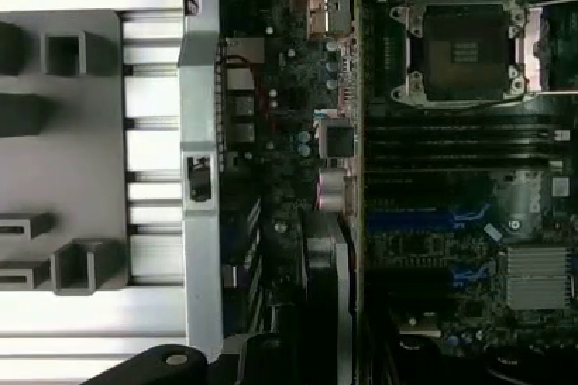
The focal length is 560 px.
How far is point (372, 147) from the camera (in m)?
0.388
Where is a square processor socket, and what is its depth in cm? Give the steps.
Position in the image: (461, 40)
Edges: (407, 54), (515, 52)
Apparent size = √((515 − 407)² + (54 − 52)²) = 108 px
True size ≈ 7.4 cm
Depth = focal length × true size / apparent size = 560 × 7.4 / 108 = 38.4 cm
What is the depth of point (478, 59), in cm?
38.2
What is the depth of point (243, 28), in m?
0.381
